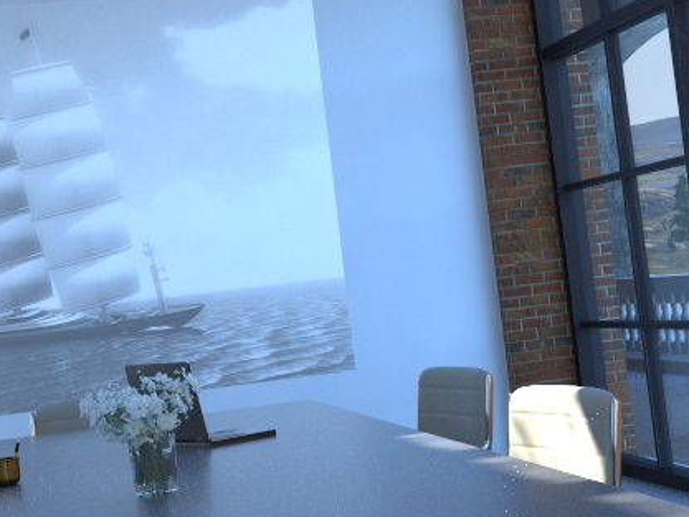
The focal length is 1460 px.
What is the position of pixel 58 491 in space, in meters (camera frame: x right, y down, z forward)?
(-0.77, 0.63, 3.95)

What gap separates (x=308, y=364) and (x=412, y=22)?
2182mm

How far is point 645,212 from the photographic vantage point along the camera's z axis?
7.97 metres

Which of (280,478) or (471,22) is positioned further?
(471,22)

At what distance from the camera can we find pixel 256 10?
8.75 m

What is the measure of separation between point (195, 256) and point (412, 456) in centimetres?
491

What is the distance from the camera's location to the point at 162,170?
8.59 meters

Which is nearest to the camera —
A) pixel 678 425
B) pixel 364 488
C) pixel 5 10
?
pixel 364 488

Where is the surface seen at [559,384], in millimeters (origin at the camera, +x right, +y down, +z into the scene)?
(1298, 759, 8961)

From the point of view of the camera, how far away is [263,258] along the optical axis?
28.5ft

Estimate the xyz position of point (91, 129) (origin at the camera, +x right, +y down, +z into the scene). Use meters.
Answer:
(-1.48, -0.76, 8.51)

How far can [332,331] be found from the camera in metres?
8.77

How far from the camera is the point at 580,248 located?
892cm

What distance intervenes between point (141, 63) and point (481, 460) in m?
5.45

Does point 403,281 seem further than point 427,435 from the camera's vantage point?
Yes

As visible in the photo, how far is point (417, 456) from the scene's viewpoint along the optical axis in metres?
3.84

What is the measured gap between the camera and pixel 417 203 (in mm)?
8921

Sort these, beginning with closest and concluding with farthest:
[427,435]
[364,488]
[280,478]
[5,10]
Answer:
[364,488], [280,478], [427,435], [5,10]

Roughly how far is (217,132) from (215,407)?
1622 mm

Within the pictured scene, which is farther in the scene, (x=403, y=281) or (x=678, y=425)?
(x=403, y=281)

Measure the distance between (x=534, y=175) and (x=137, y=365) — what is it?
4602mm

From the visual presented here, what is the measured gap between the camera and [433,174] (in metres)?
8.95

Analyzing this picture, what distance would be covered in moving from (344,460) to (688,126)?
3.87 metres
